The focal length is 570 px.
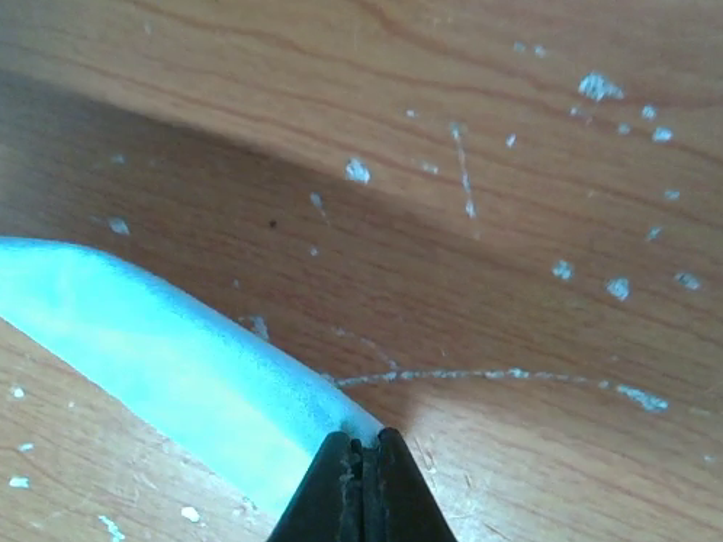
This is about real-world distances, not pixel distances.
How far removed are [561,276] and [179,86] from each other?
0.347ft

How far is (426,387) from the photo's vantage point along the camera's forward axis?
0.446ft

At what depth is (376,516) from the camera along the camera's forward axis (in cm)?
6.8

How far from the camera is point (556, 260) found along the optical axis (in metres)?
0.127

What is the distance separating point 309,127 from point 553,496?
0.340ft

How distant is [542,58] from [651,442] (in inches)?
3.45

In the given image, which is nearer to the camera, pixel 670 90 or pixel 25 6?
pixel 670 90

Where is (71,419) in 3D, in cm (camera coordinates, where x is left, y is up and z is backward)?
(8.2, -4.2, -16.0)

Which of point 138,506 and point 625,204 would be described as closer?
point 625,204

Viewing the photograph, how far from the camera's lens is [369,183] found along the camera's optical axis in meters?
0.136

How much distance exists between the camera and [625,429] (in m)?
0.126

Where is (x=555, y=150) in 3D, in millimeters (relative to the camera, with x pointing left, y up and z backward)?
(-43, 27, -125)

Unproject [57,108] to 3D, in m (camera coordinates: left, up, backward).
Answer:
(0.085, 0.045, -0.155)

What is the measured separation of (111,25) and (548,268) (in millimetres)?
129

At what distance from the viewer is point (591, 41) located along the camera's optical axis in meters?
0.122

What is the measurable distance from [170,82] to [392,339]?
0.087 meters

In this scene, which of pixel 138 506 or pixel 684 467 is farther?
pixel 138 506

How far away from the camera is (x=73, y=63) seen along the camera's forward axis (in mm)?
152

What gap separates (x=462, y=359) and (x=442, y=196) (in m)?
0.038

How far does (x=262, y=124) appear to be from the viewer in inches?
5.55

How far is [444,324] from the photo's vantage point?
13.4 cm
